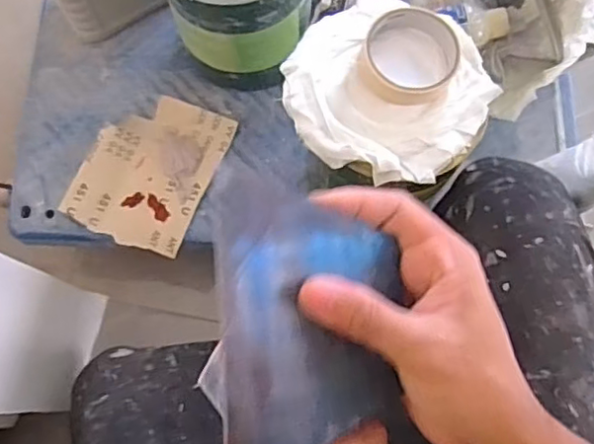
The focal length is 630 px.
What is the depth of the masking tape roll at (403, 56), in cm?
54.8
